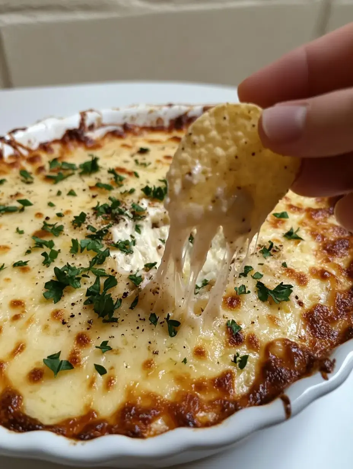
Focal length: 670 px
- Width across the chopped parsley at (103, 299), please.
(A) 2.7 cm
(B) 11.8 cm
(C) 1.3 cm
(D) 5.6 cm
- C
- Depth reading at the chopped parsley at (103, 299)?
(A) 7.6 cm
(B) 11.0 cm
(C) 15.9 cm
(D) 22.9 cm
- D
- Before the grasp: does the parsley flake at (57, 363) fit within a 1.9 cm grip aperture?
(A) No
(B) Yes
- B
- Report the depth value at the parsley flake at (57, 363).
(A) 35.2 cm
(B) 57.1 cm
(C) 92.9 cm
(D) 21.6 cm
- D
